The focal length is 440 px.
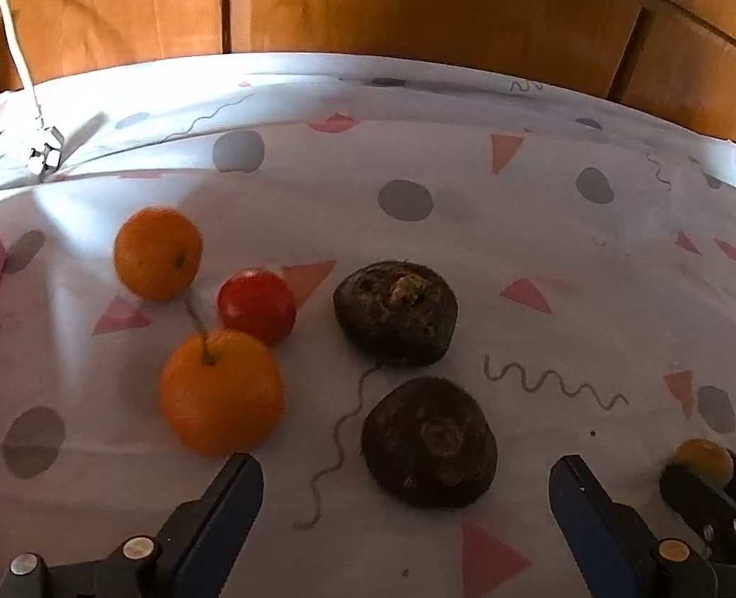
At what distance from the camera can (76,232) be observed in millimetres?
193

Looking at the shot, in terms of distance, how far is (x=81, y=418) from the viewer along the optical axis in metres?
0.132

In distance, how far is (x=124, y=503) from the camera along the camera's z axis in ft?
0.377

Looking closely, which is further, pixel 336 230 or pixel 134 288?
pixel 336 230

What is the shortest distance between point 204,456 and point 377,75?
33.7 centimetres

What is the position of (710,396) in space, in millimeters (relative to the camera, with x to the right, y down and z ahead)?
(174, 46, 169)

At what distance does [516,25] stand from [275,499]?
41.6cm

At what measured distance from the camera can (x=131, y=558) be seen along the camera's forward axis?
0.216 feet

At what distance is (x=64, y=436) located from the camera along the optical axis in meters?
0.126

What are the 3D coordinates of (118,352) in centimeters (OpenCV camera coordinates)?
(-10.0, 1.9, 15.3)

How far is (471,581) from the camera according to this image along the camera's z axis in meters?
0.112

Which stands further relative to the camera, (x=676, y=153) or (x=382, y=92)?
(x=676, y=153)

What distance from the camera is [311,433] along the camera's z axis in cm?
14.4

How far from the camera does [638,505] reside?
0.131 meters

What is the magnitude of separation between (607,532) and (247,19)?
0.415m

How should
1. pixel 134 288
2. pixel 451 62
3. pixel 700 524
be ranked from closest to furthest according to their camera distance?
1. pixel 700 524
2. pixel 134 288
3. pixel 451 62

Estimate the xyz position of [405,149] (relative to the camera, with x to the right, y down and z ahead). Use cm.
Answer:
(2.1, -8.9, 24.9)

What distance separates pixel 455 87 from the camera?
359 millimetres

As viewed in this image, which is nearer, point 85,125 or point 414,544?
point 414,544

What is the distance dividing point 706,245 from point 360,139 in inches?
10.88

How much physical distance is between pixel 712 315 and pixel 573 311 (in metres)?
0.115

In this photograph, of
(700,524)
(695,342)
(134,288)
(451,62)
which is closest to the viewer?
(700,524)

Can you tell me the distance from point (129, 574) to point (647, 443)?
0.610 ft
